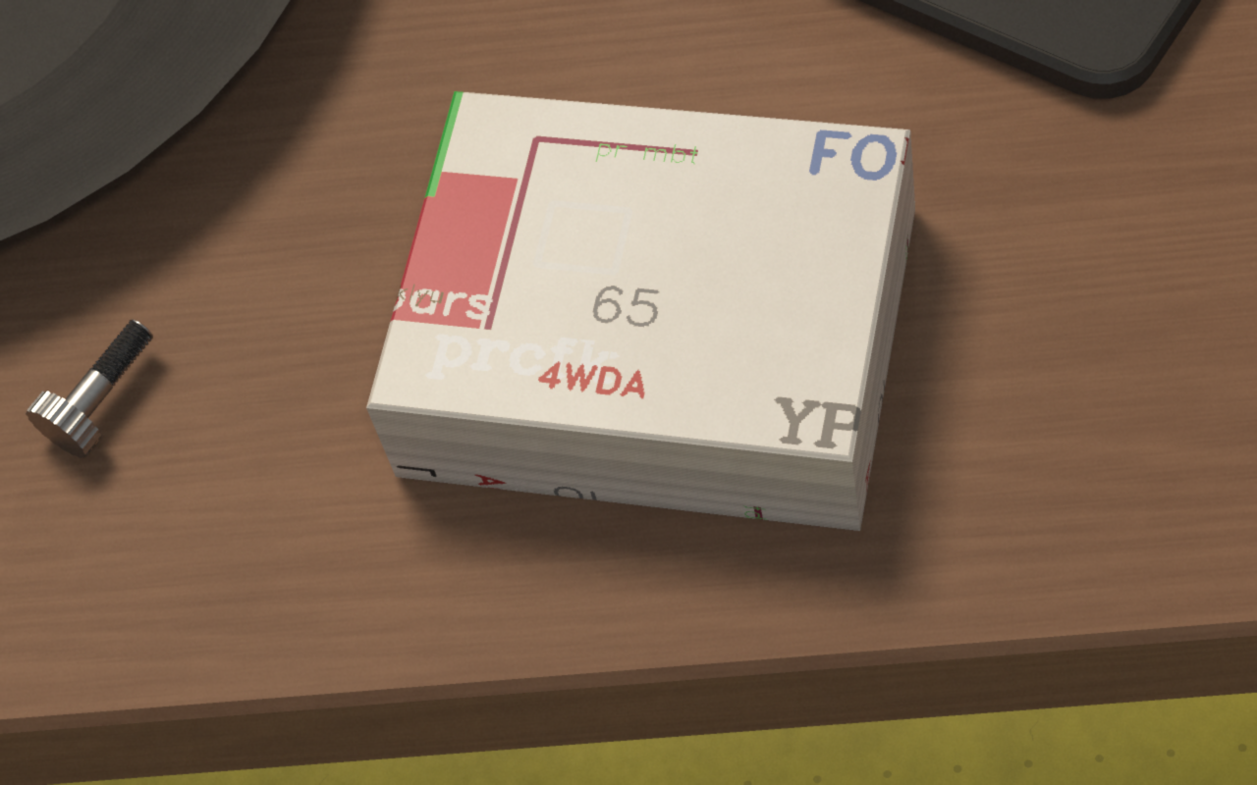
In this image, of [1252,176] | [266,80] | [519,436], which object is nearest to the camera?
[519,436]

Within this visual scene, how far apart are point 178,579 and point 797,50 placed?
0.546ft

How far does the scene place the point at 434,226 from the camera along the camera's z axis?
0.507m

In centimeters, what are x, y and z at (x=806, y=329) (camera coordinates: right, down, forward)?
(3.2, -1.1, 48.5)

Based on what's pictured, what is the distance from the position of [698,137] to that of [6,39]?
16.4 centimetres

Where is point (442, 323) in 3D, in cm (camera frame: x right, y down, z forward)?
(-3.4, -1.3, 49.5)

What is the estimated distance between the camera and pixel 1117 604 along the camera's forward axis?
480 millimetres

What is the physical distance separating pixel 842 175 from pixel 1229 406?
0.084m

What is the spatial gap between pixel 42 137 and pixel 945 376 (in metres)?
0.192

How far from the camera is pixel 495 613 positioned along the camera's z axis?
495mm

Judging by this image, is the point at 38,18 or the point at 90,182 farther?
the point at 38,18

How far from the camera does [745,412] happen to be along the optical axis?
0.478 metres

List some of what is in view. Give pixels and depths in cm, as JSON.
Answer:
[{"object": "box", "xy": [650, 308], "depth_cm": 49.1}]

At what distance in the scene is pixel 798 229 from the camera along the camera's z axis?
0.496 metres

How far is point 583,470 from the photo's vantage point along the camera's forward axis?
19.45 inches

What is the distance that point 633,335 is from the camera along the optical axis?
48.9 centimetres

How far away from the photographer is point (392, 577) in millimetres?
502

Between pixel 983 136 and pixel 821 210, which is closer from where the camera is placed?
pixel 821 210
